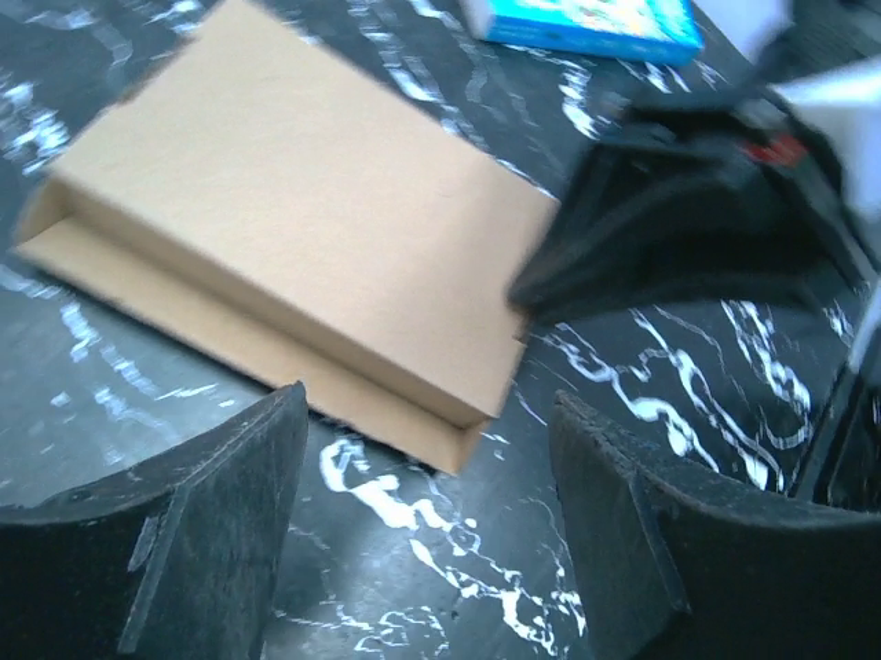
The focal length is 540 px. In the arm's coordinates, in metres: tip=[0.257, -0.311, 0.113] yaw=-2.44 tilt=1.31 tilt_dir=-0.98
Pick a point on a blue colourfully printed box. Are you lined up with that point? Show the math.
Blue colourfully printed box: at (647, 30)
Where the gripper would land, going straight down: (340, 462)
Error right in the image: about 0.202 m
Error up in the image: about 0.332 m
Image right, in the arm's axes = (cos(yaw), sin(yaw)) = (cos(-2.44), sin(-2.44)) = (-0.764, -0.645)
Image up, in the arm's axes = (-sin(yaw), cos(yaw)) = (0.645, -0.764)
Move = error right * image right + error up * image up = 0.202 * (-0.764, -0.645) + 0.332 * (0.645, -0.764) = (0.060, -0.384) m
Goal = tip + move = (0.257, -0.311) + (0.060, -0.384) = (0.317, -0.695) m
Length of the move = sqrt(0.060^2 + (-0.384)^2) = 0.389 m
Lined up (within 0.02 m)? 0.389 >= 0.02, so no
